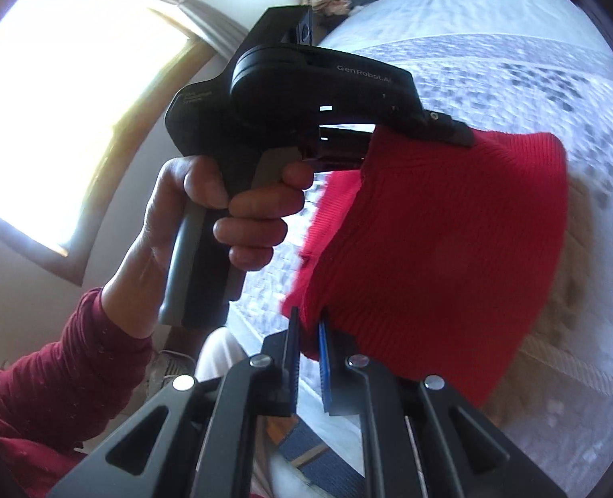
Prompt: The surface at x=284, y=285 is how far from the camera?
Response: About 0.348 meters.

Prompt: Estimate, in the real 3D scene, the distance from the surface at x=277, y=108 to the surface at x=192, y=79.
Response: About 1.386 meters.

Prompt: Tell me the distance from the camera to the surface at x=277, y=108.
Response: About 0.101 meters.

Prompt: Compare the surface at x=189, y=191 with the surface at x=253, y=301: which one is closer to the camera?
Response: The surface at x=189, y=191.

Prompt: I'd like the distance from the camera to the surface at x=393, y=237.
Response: About 0.122 meters.

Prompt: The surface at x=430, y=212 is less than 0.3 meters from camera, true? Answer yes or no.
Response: Yes.

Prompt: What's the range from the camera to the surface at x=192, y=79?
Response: About 1.000 meters.

